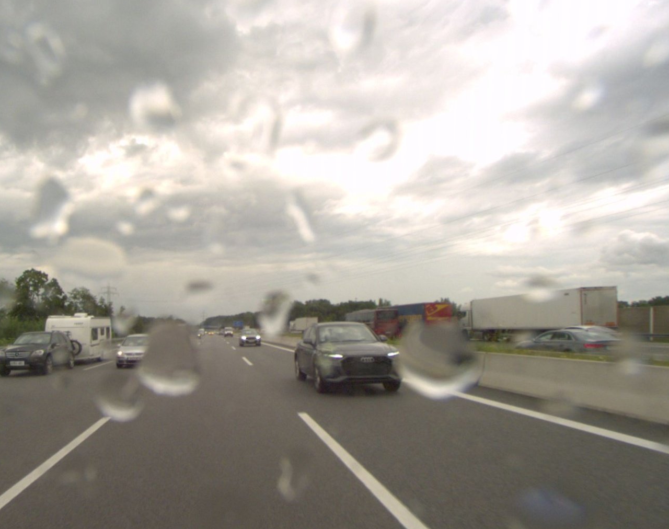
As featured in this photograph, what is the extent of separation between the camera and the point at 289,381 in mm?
14108

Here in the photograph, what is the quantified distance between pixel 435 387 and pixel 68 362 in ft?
49.1

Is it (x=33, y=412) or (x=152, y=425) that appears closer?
(x=152, y=425)

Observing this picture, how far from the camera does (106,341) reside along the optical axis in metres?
24.7

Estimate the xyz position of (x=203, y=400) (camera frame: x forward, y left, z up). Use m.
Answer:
(10.46, 3.08, -3.14)

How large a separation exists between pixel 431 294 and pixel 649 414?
4025 cm

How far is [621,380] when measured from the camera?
8.73 m

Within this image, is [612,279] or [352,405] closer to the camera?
[352,405]

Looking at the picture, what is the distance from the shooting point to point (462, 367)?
13.4 m

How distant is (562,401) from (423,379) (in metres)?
5.22

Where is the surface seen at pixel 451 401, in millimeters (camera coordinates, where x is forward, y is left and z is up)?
(10590, -2314, -2920)

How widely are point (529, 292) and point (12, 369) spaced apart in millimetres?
38328

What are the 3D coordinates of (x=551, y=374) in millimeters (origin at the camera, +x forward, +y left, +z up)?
(10212, -3960, -2192)

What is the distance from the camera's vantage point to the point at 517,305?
4410 centimetres

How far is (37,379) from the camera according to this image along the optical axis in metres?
14.7

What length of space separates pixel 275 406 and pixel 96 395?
508 centimetres

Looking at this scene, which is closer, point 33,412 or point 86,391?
point 33,412

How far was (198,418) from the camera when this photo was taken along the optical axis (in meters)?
8.14

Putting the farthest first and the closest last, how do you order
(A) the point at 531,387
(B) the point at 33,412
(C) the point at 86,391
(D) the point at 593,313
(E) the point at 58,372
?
(D) the point at 593,313 > (E) the point at 58,372 > (C) the point at 86,391 > (A) the point at 531,387 > (B) the point at 33,412

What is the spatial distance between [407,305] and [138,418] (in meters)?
46.2

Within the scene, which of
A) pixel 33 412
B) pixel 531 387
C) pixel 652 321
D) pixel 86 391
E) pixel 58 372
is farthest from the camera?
pixel 652 321

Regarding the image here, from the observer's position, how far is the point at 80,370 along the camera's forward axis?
1865 centimetres

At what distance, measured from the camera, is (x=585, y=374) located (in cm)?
950
